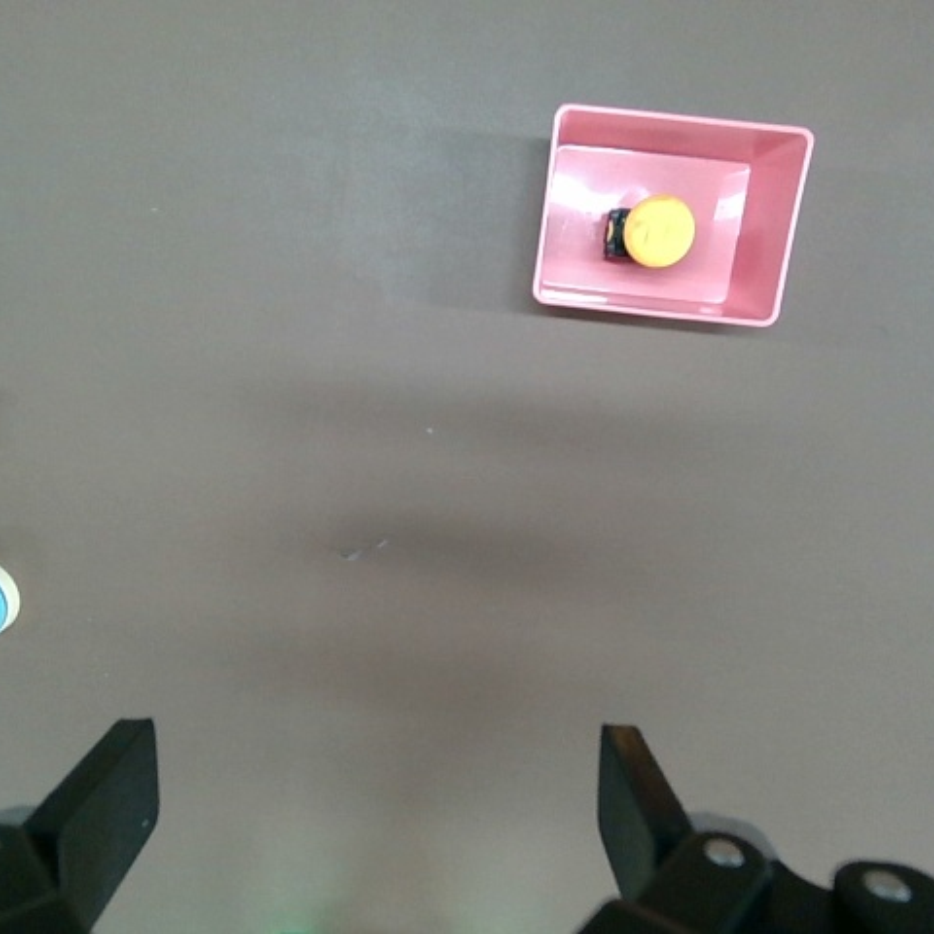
(1) How far to go forward till I'm level with the yellow button?
Solution: 0.269 m
(2) Would a move to the left bring the gripper in line with the yellow button?
Solution: no
(3) Determine the vertical component, in the gripper camera image, of the yellow button's offset from the gripper's pointing line.
Solution: up by 0.168 m
